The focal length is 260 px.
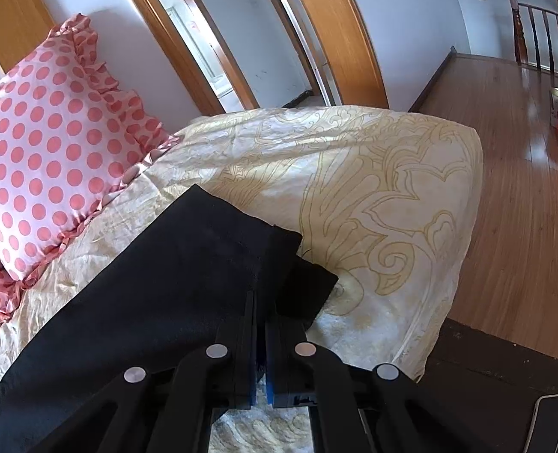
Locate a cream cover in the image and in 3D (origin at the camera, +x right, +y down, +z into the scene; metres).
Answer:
(368, 193), at (0.056, -0.021, 0.159)

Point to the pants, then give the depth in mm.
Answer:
(192,279), 159 mm

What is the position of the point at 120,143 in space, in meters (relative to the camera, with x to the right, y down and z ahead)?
(-0.273, -0.148, 0.387)

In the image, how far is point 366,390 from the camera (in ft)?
0.203

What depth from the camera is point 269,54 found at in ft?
6.987

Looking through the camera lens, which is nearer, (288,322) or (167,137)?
(288,322)

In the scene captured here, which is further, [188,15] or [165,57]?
[188,15]

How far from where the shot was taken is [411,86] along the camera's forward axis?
1469 millimetres

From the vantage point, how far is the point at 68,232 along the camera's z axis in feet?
1.160

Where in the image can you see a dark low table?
(518, 416)

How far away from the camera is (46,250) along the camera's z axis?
334 millimetres

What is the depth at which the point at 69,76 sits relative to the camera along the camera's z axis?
0.301 metres

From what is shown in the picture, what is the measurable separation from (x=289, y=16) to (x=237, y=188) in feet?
4.492

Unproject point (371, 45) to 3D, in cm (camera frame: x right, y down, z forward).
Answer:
(49.3, -93.3, 107.3)

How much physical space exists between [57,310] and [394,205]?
13.70 inches

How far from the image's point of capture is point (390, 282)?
0.373 ft

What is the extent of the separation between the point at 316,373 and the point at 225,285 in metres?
0.092

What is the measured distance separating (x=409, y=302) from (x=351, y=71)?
1453 millimetres

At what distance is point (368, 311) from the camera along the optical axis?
0.109m

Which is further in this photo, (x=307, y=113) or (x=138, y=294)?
(x=307, y=113)
